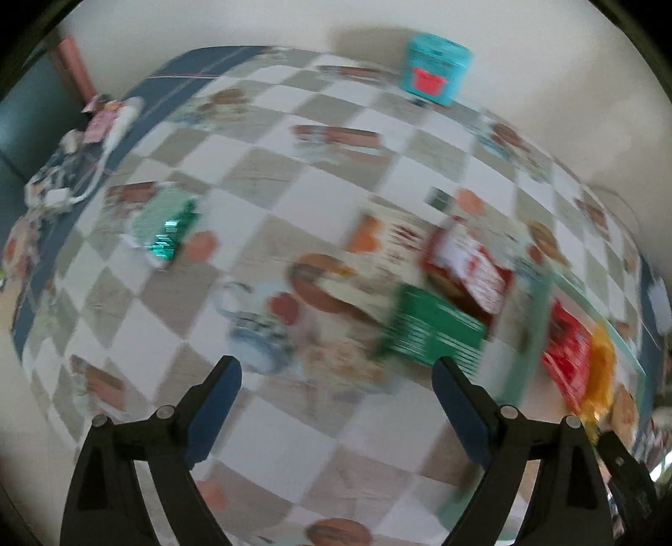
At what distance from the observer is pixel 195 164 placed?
218 mm

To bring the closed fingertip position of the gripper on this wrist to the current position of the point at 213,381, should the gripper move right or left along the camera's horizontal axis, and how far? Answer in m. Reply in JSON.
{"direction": "left", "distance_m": 0.045}

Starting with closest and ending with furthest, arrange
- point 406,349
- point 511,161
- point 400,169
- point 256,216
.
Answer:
point 406,349
point 256,216
point 400,169
point 511,161

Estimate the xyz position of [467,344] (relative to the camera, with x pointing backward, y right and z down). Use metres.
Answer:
(-0.152, 0.087, 0.037)

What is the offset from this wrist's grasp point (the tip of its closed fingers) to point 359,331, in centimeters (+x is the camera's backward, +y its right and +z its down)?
(-4.7, 1.7, -0.6)

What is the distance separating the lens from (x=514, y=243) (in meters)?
0.205

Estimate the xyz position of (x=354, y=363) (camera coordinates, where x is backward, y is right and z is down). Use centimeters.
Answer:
(-17.1, 1.3, 5.1)

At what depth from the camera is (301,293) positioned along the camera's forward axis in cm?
18.4

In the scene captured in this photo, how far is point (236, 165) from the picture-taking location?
0.217m

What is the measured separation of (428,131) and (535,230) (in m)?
0.165

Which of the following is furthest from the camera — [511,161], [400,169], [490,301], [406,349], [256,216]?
[511,161]

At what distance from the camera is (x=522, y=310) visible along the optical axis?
187 mm

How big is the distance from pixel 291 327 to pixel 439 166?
0.211 metres

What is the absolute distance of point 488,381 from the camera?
16.8 centimetres

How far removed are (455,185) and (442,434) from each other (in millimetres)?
222

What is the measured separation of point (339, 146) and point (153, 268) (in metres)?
0.207

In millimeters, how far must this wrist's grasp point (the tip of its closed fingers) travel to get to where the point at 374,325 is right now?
57

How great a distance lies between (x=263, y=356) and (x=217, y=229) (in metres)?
0.112

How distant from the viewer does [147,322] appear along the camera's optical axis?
0.171 m

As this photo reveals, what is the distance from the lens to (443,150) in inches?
9.26

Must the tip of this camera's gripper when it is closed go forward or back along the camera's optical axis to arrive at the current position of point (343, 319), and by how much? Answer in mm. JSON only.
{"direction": "forward", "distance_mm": 49}

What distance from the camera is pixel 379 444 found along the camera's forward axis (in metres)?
0.154

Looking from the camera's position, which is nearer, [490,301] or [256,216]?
[490,301]

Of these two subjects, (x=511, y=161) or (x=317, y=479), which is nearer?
(x=317, y=479)

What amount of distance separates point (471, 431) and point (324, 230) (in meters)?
0.170

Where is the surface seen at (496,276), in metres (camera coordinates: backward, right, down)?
(-0.168, 0.123, -0.010)
